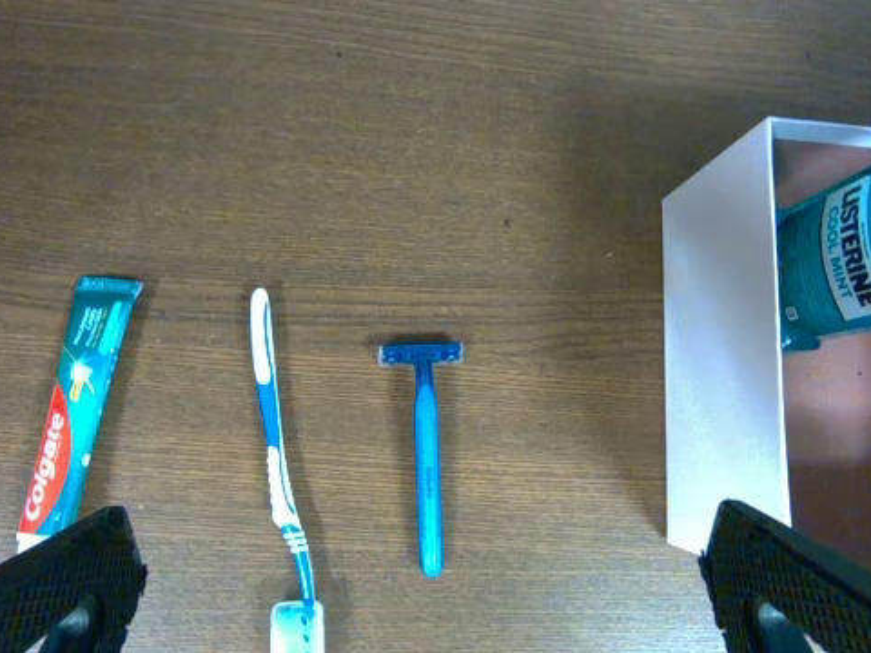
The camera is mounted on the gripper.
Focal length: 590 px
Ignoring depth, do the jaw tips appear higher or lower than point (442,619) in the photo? In the photo, the jaw tips appear higher than point (442,619).
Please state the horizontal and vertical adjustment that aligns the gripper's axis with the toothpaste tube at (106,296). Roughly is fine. In gripper coordinates, pointing the fingers straight at the toothpaste tube at (106,296) calls for a shift of 16 cm to the left and 4 cm down.
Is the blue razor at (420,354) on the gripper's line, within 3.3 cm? nope
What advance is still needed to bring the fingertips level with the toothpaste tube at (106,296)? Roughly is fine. Around 20 cm to go.
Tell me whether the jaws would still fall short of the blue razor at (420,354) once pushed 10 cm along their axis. yep
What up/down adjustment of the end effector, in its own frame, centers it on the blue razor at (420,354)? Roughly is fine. The up/down move of the end effector in its own frame that lines it up with the blue razor at (420,354) is 7 cm down.
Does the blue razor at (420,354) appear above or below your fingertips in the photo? The blue razor at (420,354) appears above the fingertips in the photo.
